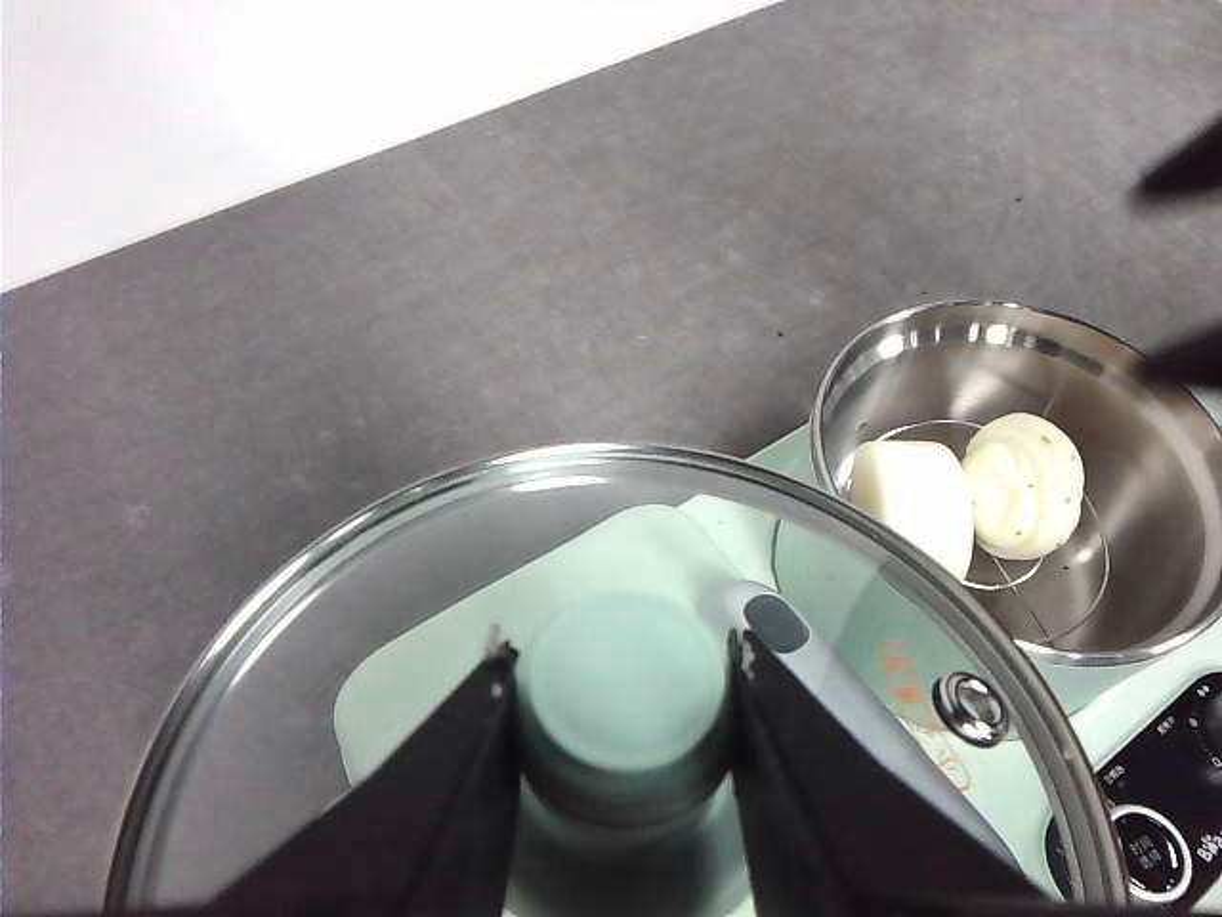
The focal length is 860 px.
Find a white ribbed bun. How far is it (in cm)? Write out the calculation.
Pixel: (1026, 484)
Edges: (1013, 413), (1039, 558)
Apparent span = √((1039 − 1013)² + (558 − 413)²) = 147 px
Actual span ≈ 6.1 cm
Depth = focal length × actual span ÷ apparent span = 860 × 6.1 ÷ 147 = 35.7 cm
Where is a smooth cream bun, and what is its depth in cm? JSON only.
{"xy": [913, 495], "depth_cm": 33.8}
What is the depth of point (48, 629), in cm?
41.3
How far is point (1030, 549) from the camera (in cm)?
35.1
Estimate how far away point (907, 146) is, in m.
0.642
